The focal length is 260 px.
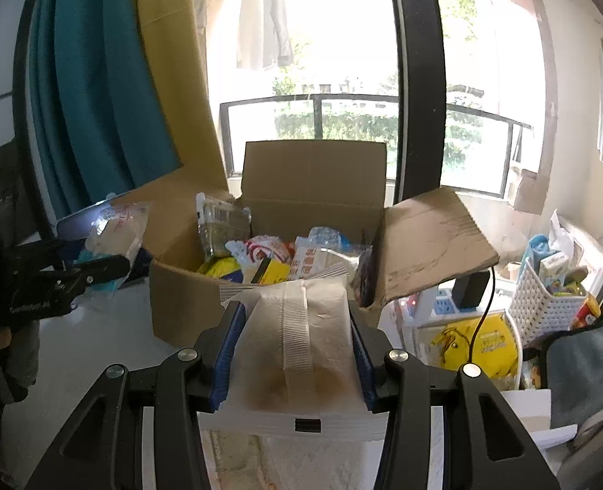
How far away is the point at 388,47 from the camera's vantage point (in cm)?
125.4

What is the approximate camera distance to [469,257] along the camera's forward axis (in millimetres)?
196

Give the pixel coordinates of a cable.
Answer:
(481, 321)

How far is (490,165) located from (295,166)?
186.2cm

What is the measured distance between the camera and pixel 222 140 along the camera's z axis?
1.885 metres

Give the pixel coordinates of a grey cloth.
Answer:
[585,366]

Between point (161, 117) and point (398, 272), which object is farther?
point (161, 117)

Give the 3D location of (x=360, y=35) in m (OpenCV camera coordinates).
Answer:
(0.408, -1.387, 1.242)

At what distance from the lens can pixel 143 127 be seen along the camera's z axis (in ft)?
1.162

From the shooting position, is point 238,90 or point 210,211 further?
point 238,90

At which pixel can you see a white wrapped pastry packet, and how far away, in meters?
(295,341), 0.094 meters

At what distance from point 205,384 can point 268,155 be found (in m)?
0.435

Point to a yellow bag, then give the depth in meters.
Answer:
[478,341], 0.217 meters

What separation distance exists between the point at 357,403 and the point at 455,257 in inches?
7.17

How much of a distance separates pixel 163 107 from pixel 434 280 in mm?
463

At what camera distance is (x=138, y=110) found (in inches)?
13.05

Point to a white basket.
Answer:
(548,295)

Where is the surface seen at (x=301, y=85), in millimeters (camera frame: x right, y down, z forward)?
(11, -1110, 1538)

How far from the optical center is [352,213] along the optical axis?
42.2 cm

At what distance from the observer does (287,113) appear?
1672 mm

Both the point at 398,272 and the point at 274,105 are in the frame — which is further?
the point at 274,105

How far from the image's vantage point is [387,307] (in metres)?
0.382
